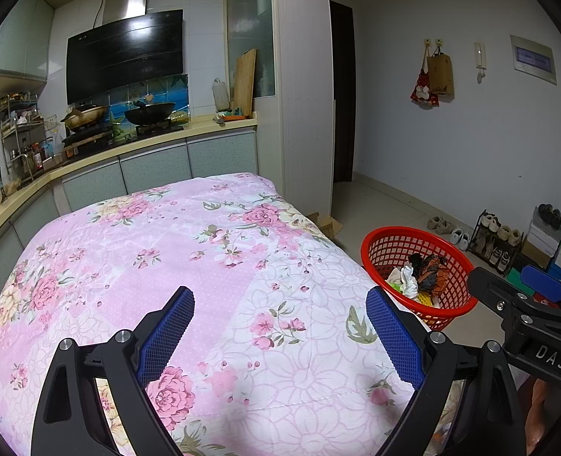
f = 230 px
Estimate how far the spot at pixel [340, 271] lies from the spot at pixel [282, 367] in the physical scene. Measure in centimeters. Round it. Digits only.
14
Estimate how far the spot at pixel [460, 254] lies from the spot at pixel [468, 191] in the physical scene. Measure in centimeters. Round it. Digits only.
163
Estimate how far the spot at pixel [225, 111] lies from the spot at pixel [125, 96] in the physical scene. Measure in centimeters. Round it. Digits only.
75
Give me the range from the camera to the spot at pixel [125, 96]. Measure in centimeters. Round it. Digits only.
111
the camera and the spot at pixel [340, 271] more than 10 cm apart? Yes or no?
Yes
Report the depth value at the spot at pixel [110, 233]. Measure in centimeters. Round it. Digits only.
35
